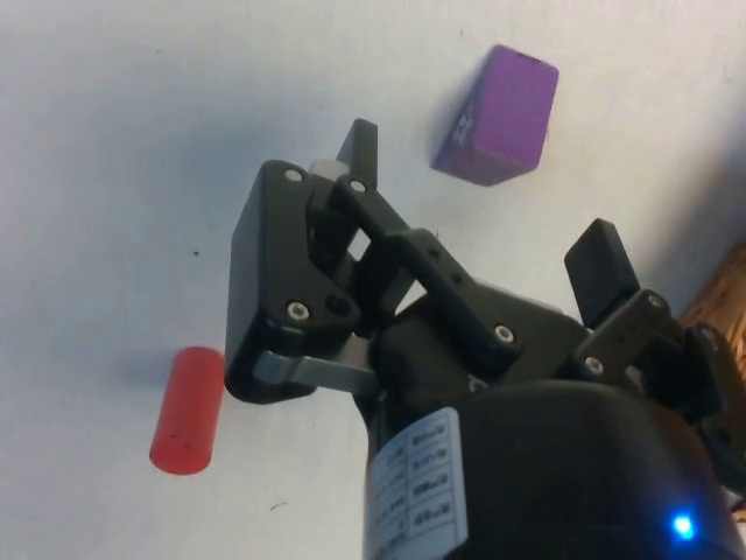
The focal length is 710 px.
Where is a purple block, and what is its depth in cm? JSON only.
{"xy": [493, 145], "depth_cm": 26.6}
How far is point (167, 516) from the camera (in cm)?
48.9
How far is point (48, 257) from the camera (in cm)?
33.3
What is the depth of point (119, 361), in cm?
38.2
